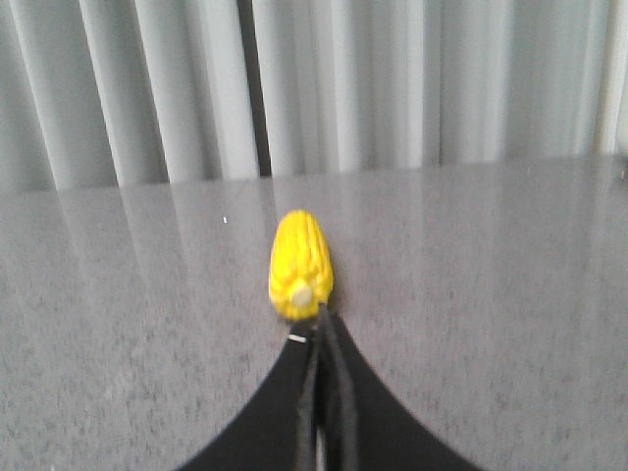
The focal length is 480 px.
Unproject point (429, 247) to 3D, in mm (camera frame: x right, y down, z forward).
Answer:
(116, 23, 472)

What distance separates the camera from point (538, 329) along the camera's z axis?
33.1 cm

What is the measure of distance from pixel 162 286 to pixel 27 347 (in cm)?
11.4

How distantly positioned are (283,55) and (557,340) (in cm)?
57.4

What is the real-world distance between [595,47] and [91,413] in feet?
2.590

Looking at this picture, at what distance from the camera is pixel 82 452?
25.9cm

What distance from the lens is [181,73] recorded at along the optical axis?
0.764m

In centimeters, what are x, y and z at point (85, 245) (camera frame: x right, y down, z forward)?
(-25.6, 2.5, 55.4)

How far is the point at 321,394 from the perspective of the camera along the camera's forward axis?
0.295 ft

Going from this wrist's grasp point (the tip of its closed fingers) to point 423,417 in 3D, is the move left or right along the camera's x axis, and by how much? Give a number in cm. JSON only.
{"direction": "right", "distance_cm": 5.8}

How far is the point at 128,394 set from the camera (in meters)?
0.300

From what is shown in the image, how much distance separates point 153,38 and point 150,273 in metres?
0.427

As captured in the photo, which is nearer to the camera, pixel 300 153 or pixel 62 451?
pixel 62 451

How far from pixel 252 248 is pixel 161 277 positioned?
3.82 inches

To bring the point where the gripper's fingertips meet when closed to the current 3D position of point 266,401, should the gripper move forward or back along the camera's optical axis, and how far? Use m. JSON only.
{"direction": "back", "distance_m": 0.038}

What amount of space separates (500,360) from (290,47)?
1.912 ft

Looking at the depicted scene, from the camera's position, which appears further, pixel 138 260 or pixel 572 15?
pixel 572 15

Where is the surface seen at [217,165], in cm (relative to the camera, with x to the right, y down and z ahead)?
(-15.8, -9.9, 81.6)

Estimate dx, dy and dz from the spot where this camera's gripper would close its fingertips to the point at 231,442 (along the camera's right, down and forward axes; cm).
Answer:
(-1.4, -0.2, -4.9)

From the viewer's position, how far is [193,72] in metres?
0.764

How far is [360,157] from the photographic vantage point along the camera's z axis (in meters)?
0.772

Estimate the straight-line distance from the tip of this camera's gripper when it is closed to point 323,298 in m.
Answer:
0.235

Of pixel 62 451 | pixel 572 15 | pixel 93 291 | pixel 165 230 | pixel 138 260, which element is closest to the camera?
pixel 62 451

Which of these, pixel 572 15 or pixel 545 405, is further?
pixel 572 15

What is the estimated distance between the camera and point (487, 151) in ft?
2.534

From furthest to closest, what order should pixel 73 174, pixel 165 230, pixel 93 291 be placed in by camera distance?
pixel 73 174, pixel 165 230, pixel 93 291

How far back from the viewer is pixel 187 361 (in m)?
0.327
